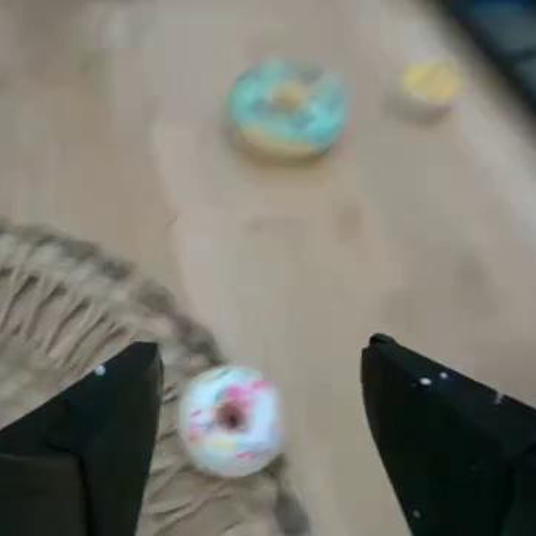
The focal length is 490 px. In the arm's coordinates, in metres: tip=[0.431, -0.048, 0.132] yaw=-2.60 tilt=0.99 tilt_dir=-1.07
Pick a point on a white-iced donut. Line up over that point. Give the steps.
White-iced donut: at (231, 411)
Going straight down, the gripper lands at: (220, 487)
Error right in the image ≈ 0.003 m
Error up in the image ≈ 0.027 m
Image right, in the arm's axes = (cos(yaw), sin(yaw)) = (cos(-2.60), sin(-2.60)) = (-0.857, -0.516)
Image up, in the arm's axes = (-sin(yaw), cos(yaw)) = (0.516, -0.857)
Move = error right × image right + error up × image up = 0.003 × (-0.857, -0.516) + 0.027 × (0.516, -0.857) = (0.011, -0.025) m
Target = tip + move = (0.431, -0.048) + (0.011, -0.025) = (0.442, -0.073) m
Distance to move = √(0.011² + (-0.025)²) = 0.027 m
Lined up already (within 0.02 m)? 0.027 ≥ 0.02, so no
